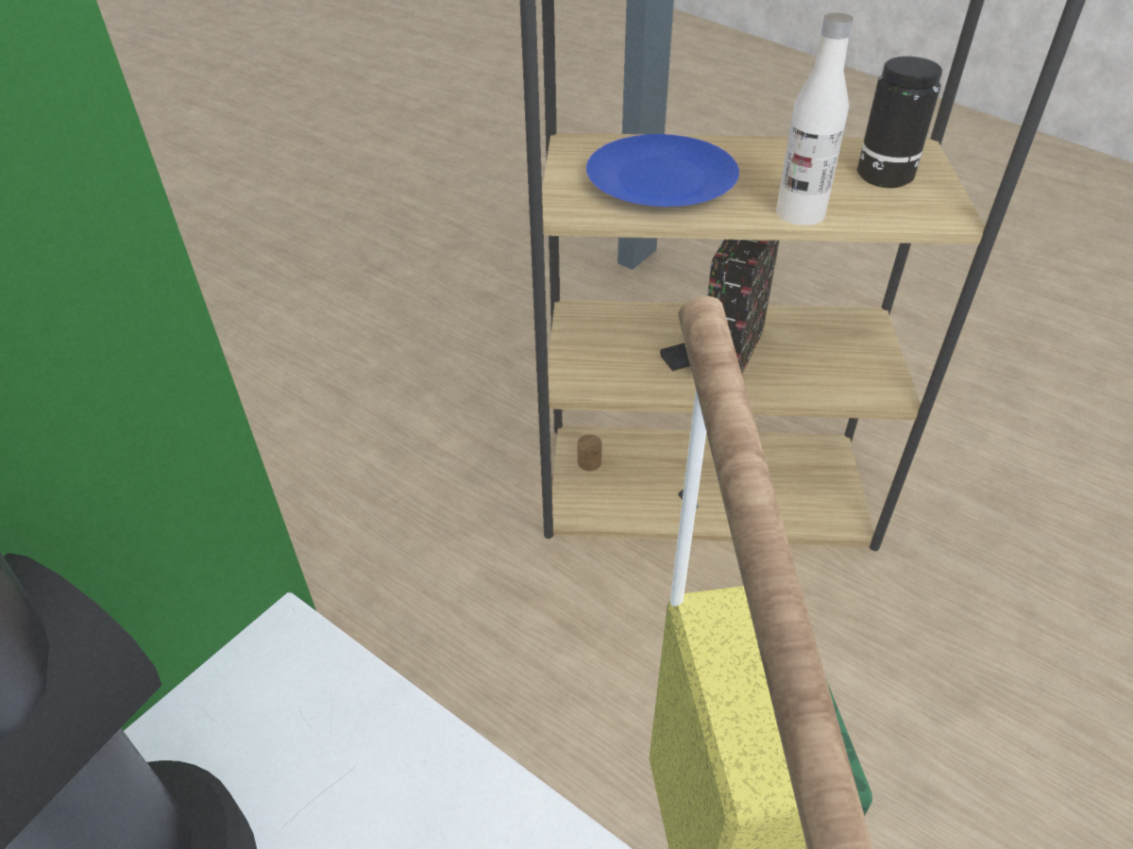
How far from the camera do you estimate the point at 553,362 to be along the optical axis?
52.34 inches

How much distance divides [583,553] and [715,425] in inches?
51.84

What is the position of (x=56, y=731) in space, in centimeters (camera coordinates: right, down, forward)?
(-14.2, 8.6, 24.3)

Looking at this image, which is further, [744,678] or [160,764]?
[160,764]

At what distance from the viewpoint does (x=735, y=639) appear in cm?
20.4

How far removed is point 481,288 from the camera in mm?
2006

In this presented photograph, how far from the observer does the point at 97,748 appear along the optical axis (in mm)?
261

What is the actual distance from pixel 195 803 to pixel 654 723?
0.21m

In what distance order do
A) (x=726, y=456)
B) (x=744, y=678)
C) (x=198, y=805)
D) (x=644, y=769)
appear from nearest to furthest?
(x=726, y=456) → (x=744, y=678) → (x=198, y=805) → (x=644, y=769)

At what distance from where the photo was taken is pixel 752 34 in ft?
10.31

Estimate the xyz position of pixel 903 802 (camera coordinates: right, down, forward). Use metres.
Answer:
(0.441, 0.495, 1.142)

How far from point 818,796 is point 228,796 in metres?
0.31

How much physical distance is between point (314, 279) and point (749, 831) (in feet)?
6.59

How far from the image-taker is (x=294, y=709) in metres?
0.42

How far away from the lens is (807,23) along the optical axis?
2.96 meters

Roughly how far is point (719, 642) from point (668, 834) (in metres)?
0.08

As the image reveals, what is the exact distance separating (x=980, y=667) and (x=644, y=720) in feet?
1.66

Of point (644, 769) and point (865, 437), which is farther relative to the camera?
point (865, 437)

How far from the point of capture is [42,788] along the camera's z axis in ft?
0.80

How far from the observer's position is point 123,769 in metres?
0.29

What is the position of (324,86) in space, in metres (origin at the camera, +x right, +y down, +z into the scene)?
(-0.792, -1.107, 2.852)

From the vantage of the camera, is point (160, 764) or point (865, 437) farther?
point (865, 437)

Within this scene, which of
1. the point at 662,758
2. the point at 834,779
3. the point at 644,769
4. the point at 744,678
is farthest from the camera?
the point at 644,769
